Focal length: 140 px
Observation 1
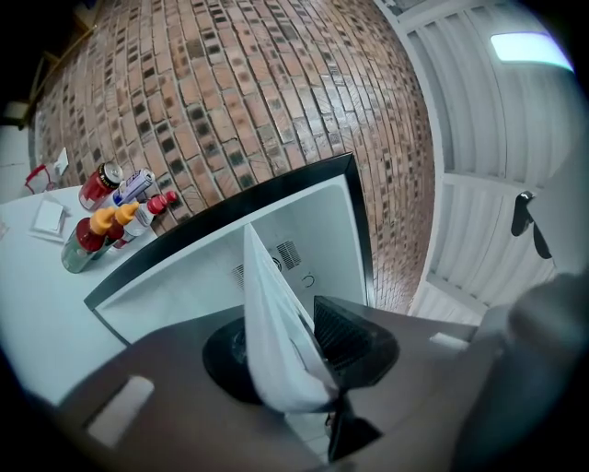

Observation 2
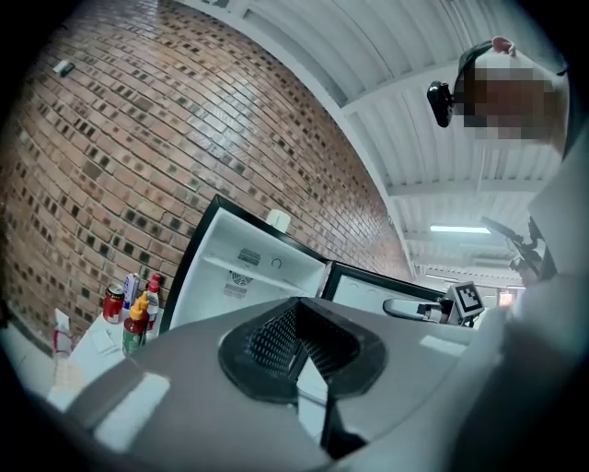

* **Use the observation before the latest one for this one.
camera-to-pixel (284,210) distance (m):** 0.348
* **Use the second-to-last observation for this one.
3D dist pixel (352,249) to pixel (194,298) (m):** 0.446
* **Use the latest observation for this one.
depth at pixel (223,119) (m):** 0.530
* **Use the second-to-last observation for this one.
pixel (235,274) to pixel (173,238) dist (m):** 0.280
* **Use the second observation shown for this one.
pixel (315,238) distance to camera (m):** 0.953
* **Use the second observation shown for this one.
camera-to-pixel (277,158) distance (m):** 0.735
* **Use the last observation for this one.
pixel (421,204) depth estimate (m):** 1.998
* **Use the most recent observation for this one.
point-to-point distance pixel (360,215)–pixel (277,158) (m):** 1.029
